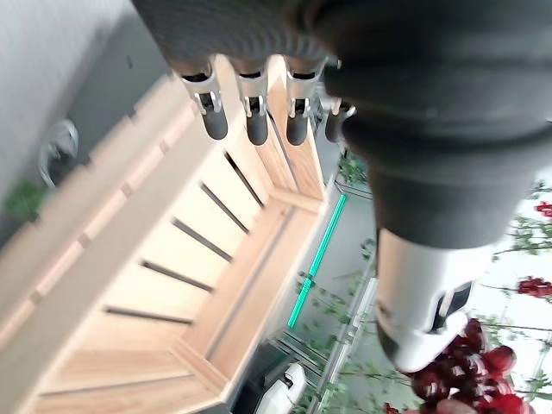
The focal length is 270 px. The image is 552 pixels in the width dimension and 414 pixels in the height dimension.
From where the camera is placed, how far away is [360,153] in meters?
0.063

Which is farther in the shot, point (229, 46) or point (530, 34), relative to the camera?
point (229, 46)

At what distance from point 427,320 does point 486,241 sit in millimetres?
30

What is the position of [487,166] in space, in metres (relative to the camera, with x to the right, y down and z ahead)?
(0.037, -0.010, 0.049)

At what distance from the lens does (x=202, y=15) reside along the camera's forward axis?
65mm

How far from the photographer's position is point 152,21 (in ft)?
0.232

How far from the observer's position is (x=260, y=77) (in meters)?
0.134

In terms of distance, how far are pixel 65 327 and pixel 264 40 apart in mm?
207

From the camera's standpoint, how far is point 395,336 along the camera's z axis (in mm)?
88

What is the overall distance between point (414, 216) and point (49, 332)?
0.228 metres

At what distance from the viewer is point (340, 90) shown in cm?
6.0

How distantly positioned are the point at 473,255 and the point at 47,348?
0.762ft

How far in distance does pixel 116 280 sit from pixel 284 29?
186 mm

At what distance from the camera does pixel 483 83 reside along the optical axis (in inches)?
1.67

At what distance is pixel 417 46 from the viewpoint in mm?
44

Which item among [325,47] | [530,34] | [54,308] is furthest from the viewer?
[54,308]

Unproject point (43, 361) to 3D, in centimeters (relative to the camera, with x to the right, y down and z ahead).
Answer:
(-14.7, 8.5, 16.9)

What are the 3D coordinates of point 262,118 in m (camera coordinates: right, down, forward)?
(-0.012, -0.065, 0.168)

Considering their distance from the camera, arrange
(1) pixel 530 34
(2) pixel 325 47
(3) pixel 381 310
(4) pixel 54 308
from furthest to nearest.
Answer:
(4) pixel 54 308
(3) pixel 381 310
(2) pixel 325 47
(1) pixel 530 34

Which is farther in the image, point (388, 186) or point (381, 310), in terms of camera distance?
point (381, 310)

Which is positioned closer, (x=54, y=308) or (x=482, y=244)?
(x=482, y=244)

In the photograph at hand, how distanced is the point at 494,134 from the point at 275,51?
0.185 ft

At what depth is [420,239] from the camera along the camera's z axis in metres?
0.064
